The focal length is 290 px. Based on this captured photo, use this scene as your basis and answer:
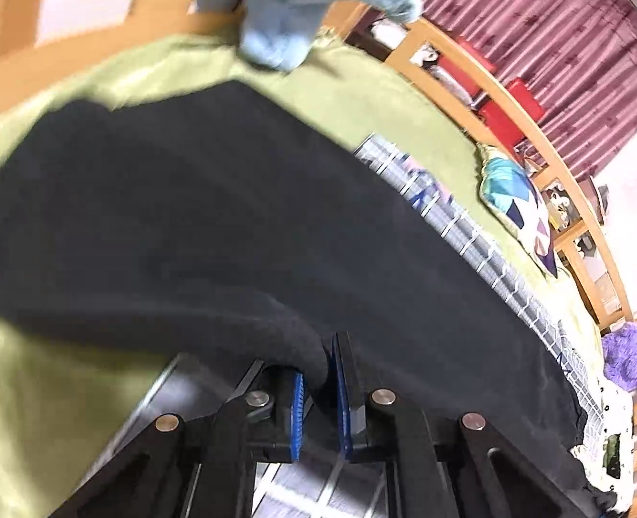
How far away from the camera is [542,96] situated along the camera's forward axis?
57.37 inches

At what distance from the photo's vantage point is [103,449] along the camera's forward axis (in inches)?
3.57

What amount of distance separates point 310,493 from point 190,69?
0.434 meters

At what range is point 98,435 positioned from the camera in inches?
3.67

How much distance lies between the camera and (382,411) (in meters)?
0.070

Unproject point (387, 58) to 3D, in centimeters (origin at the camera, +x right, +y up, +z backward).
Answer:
(22.8, 66.3, -78.7)

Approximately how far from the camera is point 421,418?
2.59 inches

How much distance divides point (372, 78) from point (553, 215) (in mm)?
1433

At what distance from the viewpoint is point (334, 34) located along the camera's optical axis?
2.420 feet

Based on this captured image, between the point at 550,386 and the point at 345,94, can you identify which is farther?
the point at 345,94

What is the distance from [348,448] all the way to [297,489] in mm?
101

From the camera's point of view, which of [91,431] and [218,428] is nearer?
[218,428]

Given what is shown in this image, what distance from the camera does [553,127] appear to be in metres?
1.572

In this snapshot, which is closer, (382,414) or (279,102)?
(382,414)

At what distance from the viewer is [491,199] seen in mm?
591

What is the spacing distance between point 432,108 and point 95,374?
3.143 ft

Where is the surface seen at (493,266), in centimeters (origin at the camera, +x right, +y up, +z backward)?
(26.7, -1.0, -39.4)
